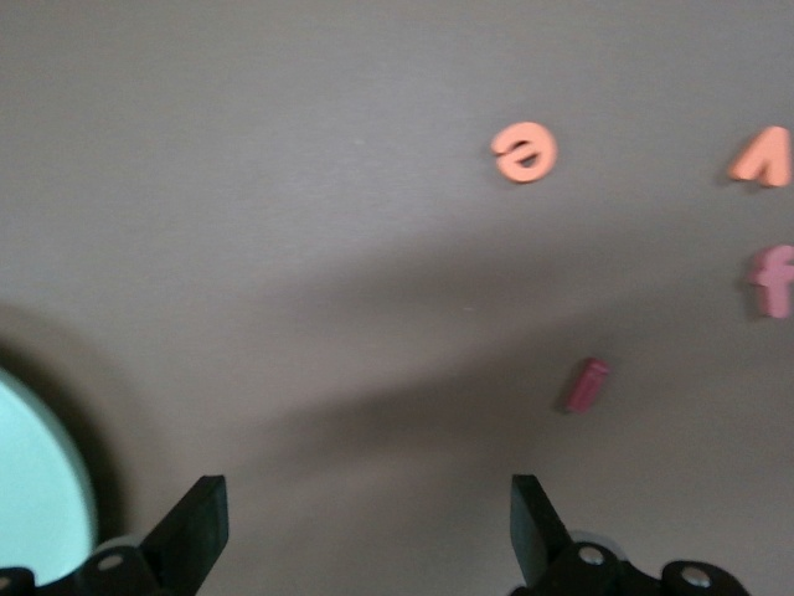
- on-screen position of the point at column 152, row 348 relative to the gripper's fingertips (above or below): above
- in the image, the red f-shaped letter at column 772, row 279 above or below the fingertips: above
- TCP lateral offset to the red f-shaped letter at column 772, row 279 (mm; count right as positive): 180
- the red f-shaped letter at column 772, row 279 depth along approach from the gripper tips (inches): 2.3
